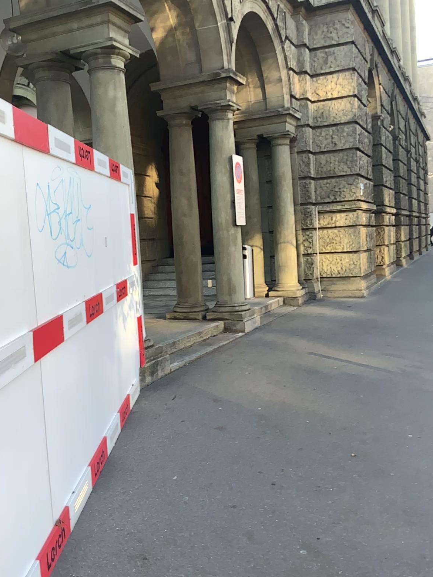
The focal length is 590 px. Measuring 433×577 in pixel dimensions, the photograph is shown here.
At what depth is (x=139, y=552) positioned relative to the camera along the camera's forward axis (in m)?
2.87

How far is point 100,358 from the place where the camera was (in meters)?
4.03

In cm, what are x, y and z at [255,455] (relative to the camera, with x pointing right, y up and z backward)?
(26, -112, -399)

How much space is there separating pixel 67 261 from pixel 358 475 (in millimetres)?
2165

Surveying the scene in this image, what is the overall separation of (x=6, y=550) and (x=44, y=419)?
663 millimetres

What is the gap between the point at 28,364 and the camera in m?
2.57

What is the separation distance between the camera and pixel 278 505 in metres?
3.29

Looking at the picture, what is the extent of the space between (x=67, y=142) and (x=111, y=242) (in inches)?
43.8

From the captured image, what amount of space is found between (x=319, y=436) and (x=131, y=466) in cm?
137

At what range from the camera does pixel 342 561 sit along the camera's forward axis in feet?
9.02

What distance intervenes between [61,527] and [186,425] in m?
1.92

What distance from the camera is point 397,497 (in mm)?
3342

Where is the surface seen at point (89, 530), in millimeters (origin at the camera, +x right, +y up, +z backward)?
(-662, -1259, -3086)

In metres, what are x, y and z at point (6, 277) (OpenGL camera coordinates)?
(-0.85, 0.04, -2.36)

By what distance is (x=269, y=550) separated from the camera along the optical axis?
9.38 feet

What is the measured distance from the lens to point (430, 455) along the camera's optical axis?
3893 mm

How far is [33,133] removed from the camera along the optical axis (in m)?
2.79
